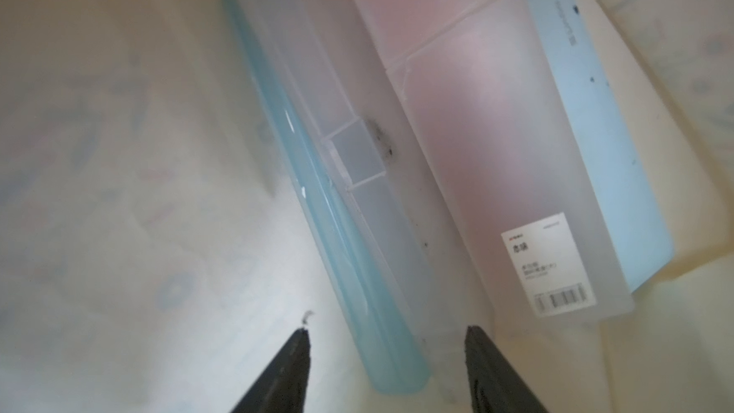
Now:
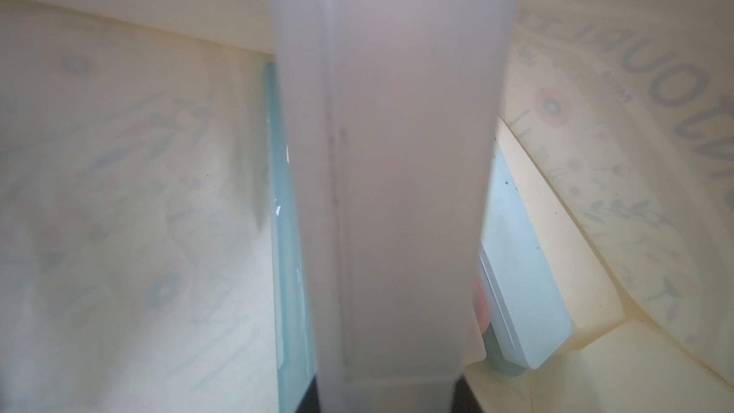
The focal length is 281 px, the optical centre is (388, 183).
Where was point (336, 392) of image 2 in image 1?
moved
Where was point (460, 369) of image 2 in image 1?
moved
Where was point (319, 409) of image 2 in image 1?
moved
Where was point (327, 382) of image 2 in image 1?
moved
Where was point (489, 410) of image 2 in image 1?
[558, 364]
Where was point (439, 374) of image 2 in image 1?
moved
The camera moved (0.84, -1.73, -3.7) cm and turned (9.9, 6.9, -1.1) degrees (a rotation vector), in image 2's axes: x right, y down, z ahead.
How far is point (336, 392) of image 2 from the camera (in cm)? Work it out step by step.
In image 1: it moved, so can't triangulate
Depth: about 6.1 cm
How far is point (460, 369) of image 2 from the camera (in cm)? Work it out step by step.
In image 1: it moved, so can't triangulate
Depth: about 6.5 cm
